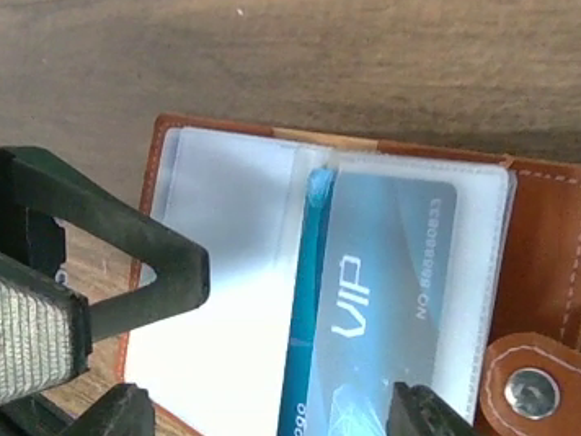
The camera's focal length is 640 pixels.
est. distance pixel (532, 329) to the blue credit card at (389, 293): 3.3 cm
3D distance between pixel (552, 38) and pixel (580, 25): 0.6 cm
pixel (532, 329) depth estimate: 13.9 cm
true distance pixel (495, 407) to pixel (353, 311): 4.3 cm
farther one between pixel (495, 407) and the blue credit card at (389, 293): the blue credit card at (389, 293)
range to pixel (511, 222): 14.3 cm
